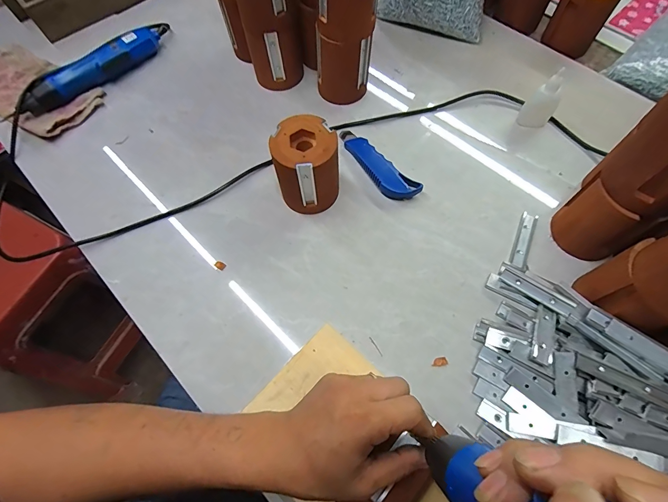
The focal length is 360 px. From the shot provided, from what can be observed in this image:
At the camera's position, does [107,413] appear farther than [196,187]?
No

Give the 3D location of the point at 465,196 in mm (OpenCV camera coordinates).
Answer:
(178, -73, 483)

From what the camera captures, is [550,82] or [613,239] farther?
[550,82]

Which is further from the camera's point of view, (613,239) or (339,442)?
(613,239)

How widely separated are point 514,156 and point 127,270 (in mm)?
557

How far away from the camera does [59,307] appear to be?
3.912 ft

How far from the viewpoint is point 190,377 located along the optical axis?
16.07 inches

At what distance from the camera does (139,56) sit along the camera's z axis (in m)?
0.607

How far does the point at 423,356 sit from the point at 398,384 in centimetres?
12.9

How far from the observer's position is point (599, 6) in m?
0.529

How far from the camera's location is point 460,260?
450 mm

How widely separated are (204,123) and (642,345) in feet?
2.020

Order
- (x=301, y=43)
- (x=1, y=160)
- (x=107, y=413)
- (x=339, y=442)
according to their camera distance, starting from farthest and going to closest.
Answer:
(x=1, y=160) > (x=301, y=43) > (x=107, y=413) > (x=339, y=442)

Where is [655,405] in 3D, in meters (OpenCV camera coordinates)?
(0.298, 0.143, 0.329)

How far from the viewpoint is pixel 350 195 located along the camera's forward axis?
19.29 inches

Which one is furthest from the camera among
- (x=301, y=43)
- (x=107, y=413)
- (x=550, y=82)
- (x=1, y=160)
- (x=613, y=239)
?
(x=1, y=160)

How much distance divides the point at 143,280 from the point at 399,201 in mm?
348

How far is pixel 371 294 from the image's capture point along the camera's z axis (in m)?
0.432

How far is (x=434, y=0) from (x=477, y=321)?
50.3 cm

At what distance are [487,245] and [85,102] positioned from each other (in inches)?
25.59

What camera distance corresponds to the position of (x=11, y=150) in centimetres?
53.1

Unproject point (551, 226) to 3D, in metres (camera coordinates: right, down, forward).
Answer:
(0.280, -0.032, 0.459)

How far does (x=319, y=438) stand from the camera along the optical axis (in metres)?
0.246
